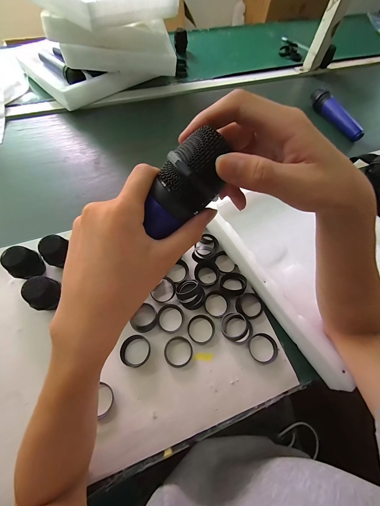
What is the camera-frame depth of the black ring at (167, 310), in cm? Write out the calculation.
Edge pixels: (170, 303), (170, 333)
Actual span across the line of sight ≈ 4.9 cm
Apparent span = 333 − 303 = 30 px
Focal length ≈ 220 px
Depth = focal length × actual span ÷ apparent span = 220 × 4.9 ÷ 30 = 35.9 cm
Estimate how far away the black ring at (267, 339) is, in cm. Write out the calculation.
Edge pixels: (263, 332), (263, 364)
Actual span across the line of sight ≈ 5.0 cm
Apparent span = 364 − 332 = 32 px
Depth = focal length × actual span ÷ apparent span = 220 × 5.0 ÷ 32 = 34.4 cm
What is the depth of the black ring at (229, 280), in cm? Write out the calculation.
Edge pixels: (219, 284), (247, 284)
Actual span across the line of sight ≈ 4.8 cm
Apparent span = 247 − 219 = 28 px
Depth = focal length × actual span ÷ apparent span = 220 × 4.8 ÷ 28 = 37.7 cm
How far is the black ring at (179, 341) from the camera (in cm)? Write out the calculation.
Edge pixels: (178, 335), (178, 368)
Actual span across the line of sight ≈ 5.1 cm
Apparent span = 368 − 335 = 33 px
Depth = focal length × actual span ÷ apparent span = 220 × 5.1 ÷ 33 = 34.0 cm
